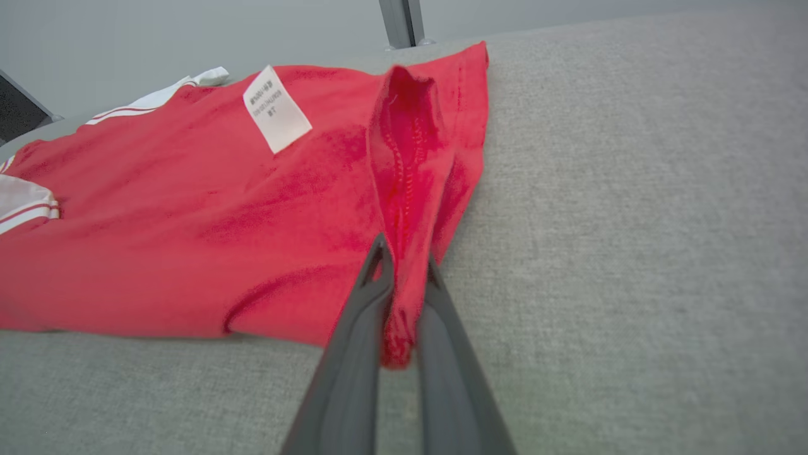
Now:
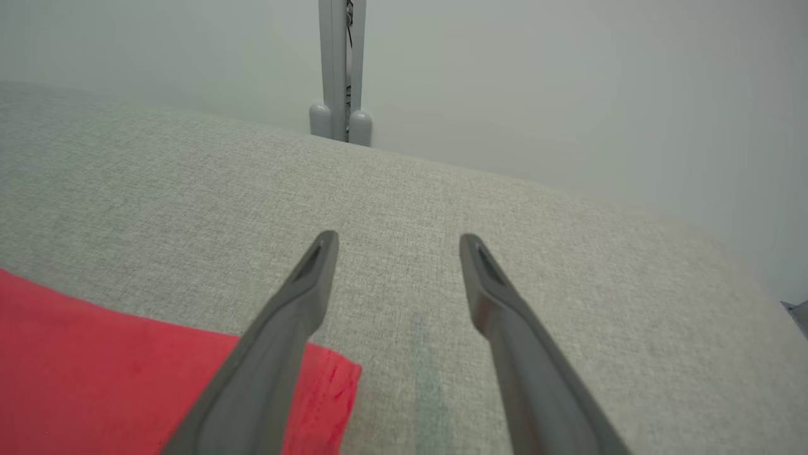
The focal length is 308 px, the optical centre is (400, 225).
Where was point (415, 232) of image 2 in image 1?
[535, 65]
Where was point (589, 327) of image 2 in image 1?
[734, 85]
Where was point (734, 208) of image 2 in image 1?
out of view
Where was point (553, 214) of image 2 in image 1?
[664, 24]
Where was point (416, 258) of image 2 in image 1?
[546, 78]
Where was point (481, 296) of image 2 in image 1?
on the gripper
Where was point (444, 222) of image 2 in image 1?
[559, 53]
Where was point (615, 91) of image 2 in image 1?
out of view
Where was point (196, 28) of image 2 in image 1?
[266, 17]
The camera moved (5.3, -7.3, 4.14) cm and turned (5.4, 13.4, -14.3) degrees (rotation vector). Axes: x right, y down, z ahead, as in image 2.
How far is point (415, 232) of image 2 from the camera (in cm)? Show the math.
In image 1: (535, 65)
Lens distortion: small
Corrected for the turn = (535, 65) rotated by (-5.4, -13.4, 14.3) degrees = (480, 136)
Parallax in y = 136 - 232 = -96 px
Pixels from centre = 136 - 225 = -89 px
Depth = (focal length × move down - pixels from centre × move ahead) / parallax = (308 × (-7.3) - (-89) × 4.14) / (-96) = (-2248.4 - (-368.46)) / (-96) = -1879.94 / (-96) = 19.6 cm
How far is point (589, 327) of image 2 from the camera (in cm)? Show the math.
In image 1: (734, 85)
Lens distortion: too large to triangulate
Estimated depth ≈ 16.3 cm
